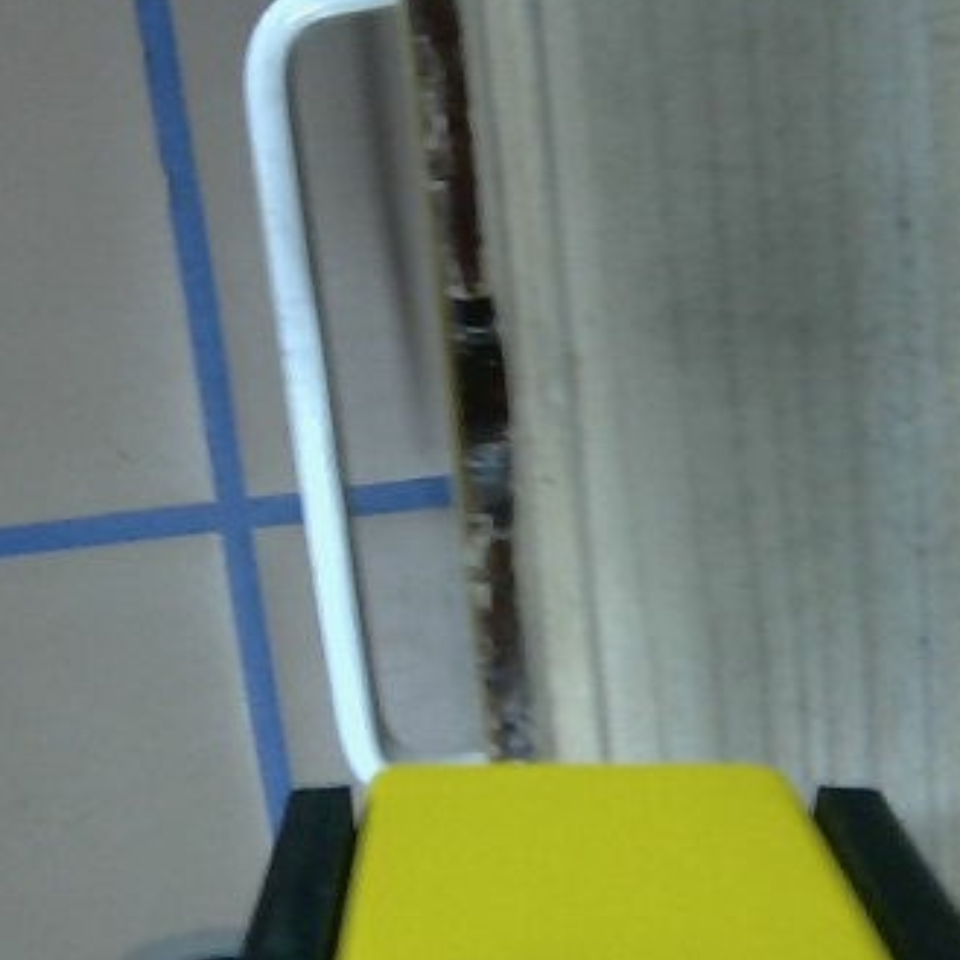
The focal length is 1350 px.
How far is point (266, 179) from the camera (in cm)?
39.8
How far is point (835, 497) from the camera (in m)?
0.294
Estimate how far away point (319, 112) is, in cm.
39.4
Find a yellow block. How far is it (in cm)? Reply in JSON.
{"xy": [582, 943], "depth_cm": 12.1}
